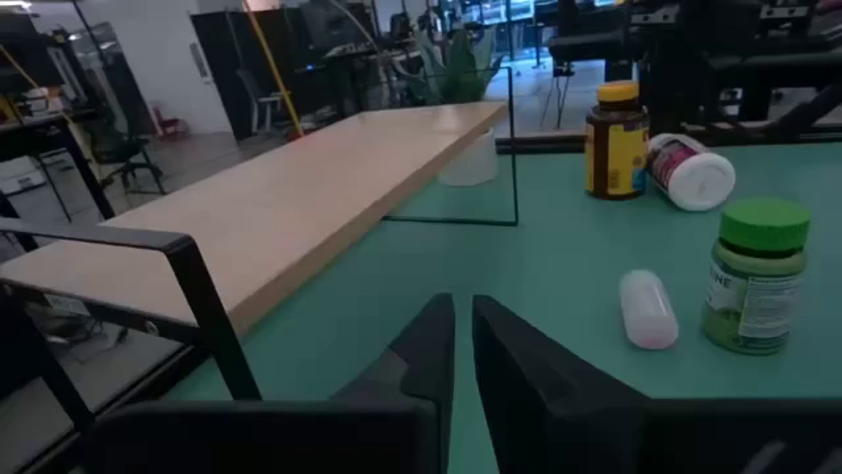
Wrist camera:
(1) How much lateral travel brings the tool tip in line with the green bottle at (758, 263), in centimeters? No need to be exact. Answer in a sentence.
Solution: The lateral move that lines the hand up with the green bottle at (758, 263) is 19 centimeters to the right.
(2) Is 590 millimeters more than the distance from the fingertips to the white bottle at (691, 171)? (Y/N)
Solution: Y
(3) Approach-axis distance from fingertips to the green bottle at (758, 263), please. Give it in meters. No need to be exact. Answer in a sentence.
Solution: The approach-axis offset between the TCP and the green bottle at (758, 263) is 0.14 meters.
